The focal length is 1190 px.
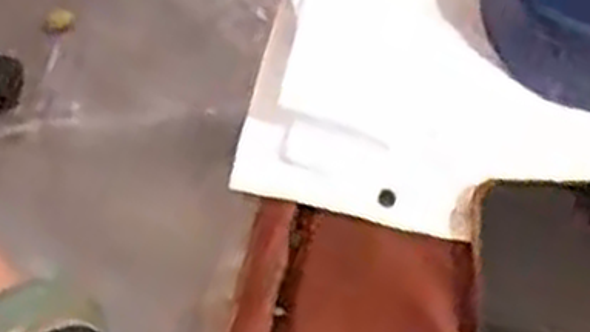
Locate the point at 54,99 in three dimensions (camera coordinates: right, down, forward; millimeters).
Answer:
(-256, -71, 1290)

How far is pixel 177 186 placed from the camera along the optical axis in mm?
1274

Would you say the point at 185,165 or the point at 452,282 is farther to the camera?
the point at 185,165

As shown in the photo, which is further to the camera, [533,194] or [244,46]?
[244,46]

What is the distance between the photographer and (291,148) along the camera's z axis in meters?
0.465

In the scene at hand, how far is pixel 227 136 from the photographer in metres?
1.255

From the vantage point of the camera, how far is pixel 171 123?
1276 mm

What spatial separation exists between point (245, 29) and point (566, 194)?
882mm

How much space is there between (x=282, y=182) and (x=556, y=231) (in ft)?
0.351

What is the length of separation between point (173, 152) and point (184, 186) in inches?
1.49

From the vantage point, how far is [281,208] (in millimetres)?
462

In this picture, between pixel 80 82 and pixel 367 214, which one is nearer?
pixel 367 214

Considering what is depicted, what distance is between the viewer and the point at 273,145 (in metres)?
0.466

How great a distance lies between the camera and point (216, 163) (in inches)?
49.29

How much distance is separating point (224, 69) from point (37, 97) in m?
0.202

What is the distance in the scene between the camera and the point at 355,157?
1.518 feet

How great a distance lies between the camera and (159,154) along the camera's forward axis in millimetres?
1277

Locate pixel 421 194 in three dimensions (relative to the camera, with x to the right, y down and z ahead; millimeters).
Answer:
(49, 11, 461)

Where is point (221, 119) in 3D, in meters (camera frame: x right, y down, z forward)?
(-0.077, -0.049, 1.258)

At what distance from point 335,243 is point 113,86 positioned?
2.927 feet

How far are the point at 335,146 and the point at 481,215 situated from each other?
0.063m
